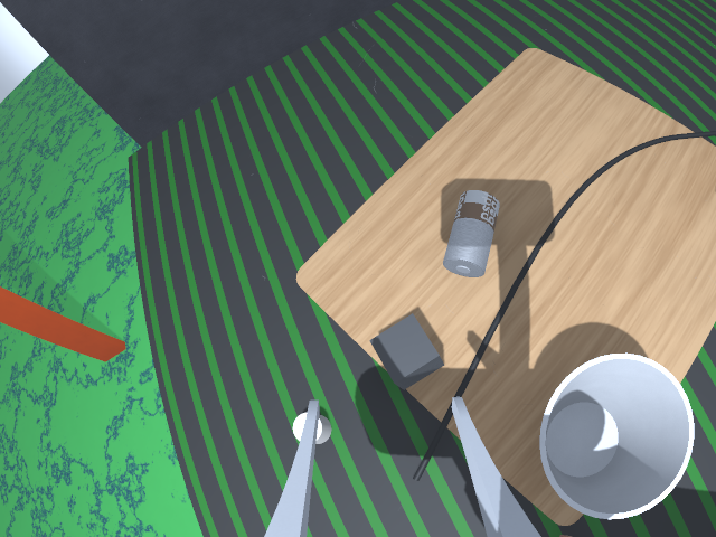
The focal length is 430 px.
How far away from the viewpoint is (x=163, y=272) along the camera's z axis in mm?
429

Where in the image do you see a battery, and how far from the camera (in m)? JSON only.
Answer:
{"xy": [471, 234], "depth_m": 0.309}

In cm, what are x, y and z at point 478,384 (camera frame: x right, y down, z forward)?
(8.7, 8.4, 29.7)

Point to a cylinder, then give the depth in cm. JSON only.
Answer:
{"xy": [322, 427], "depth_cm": 29.8}

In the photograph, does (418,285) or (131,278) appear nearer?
(418,285)

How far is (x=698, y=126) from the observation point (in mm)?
318

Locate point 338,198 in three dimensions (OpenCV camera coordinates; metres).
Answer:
(-0.018, -0.065, 0.399)

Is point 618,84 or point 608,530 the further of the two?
point 618,84

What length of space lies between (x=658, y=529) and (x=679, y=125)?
0.36 m

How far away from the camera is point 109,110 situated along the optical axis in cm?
54.7

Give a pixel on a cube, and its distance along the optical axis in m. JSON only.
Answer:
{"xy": [406, 352], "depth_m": 0.286}

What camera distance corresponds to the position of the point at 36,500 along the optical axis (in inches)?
49.81

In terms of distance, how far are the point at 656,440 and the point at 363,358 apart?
0.22 metres

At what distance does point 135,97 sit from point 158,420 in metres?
1.07

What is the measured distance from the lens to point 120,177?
1.83 meters

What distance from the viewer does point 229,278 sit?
15.72 inches

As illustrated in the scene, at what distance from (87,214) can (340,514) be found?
204.9cm

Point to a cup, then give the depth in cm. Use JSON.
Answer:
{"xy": [616, 436], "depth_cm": 24.7}

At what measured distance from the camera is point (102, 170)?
191.1 centimetres

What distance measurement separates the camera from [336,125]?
1.441 feet

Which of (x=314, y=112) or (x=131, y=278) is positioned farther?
(x=131, y=278)
